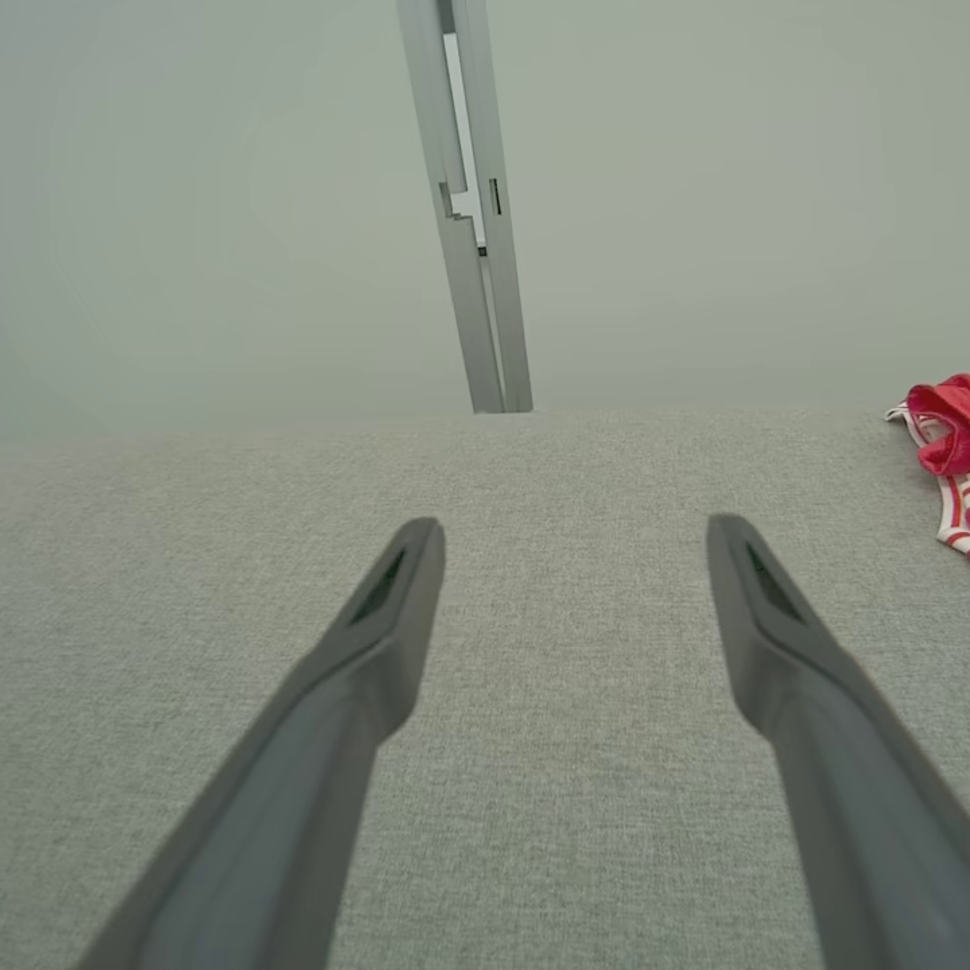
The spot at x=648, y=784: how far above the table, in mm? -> It's 0 millimeters up.
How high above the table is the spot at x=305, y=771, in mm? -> Its height is 146 millimeters.
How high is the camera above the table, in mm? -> The camera is at 204 millimeters.
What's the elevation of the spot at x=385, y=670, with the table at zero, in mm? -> Its height is 142 millimeters.
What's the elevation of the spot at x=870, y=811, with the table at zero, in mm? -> Its height is 139 millimeters.
